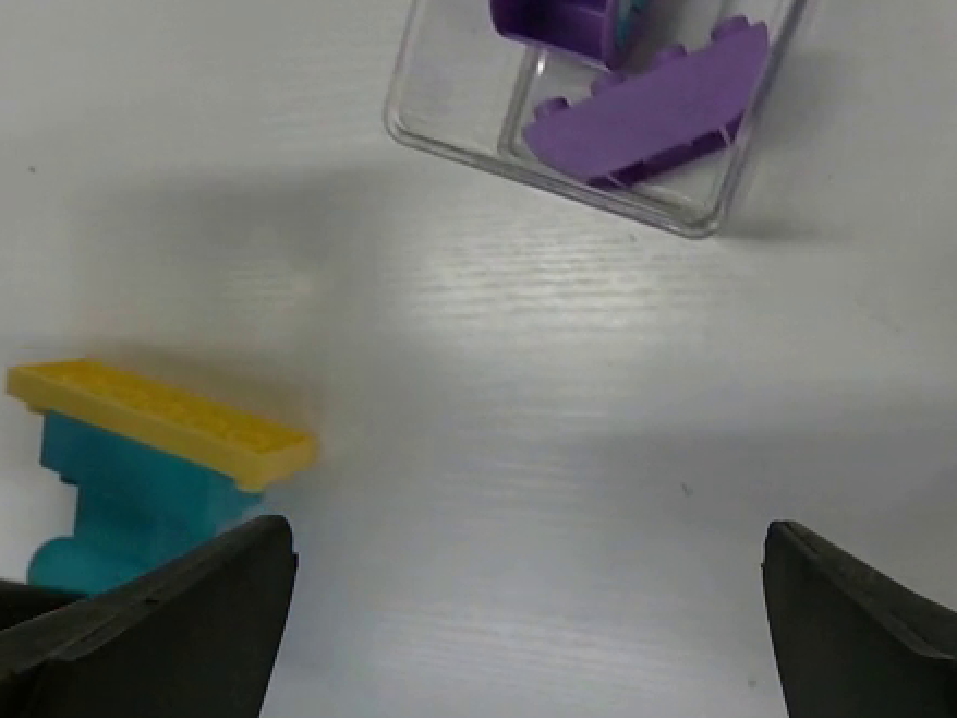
Input: in the frame, does the yellow lego at 229,441 sit left or right of the purple lego at 652,121?
Output: left
Input: Starting at the purple lego at 652,121 in the picture, would you move down or up to reach the yellow lego at 229,441?
Output: down
Input: Determine whether a 20 centimeters forward translation of the gripper moves the fingertips beyond the point level with the purple lego at 652,121.
Output: yes
